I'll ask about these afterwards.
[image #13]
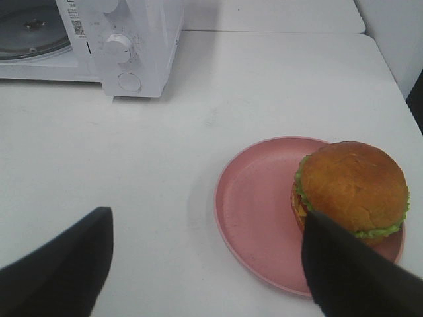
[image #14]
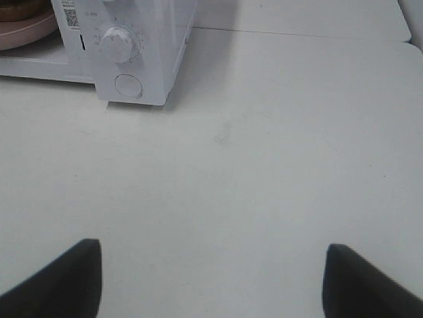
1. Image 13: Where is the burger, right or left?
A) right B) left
A
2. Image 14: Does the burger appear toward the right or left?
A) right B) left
B
